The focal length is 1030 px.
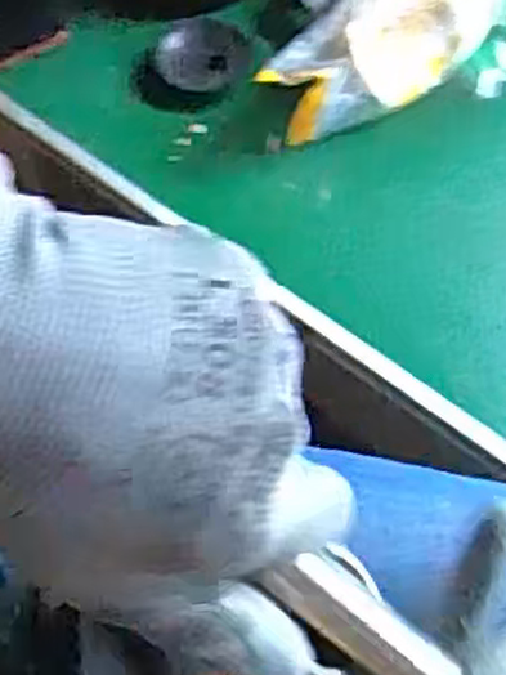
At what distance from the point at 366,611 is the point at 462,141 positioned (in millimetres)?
429

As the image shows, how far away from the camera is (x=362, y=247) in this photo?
64.6cm

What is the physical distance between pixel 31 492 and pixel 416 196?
18.14 inches

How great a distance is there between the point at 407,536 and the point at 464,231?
249 mm

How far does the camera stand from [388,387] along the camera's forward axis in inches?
21.90

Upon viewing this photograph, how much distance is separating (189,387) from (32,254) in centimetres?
4.5

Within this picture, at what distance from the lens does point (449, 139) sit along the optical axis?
0.645m

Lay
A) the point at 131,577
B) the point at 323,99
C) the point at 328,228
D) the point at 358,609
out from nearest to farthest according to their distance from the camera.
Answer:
the point at 131,577
the point at 358,609
the point at 323,99
the point at 328,228

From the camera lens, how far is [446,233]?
0.632 m

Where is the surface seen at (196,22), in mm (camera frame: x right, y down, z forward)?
(-37, -205, 665)

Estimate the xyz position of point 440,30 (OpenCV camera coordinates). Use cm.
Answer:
(11.7, -19.1, 64.1)

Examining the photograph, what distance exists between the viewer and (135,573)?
240 millimetres

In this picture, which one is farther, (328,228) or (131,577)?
(328,228)

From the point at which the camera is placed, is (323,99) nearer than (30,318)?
No

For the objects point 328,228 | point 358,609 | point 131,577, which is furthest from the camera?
point 328,228

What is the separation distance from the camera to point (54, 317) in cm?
21.7

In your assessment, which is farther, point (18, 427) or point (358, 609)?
point (358, 609)

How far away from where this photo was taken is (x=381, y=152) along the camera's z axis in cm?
65.2

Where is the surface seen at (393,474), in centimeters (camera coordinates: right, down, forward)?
(6.2, 6.1, 45.9)

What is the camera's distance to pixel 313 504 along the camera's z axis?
10.19 inches

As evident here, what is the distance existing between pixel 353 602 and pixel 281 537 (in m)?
0.049

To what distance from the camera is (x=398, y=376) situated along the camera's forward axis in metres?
0.555

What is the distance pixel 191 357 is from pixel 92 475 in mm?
33
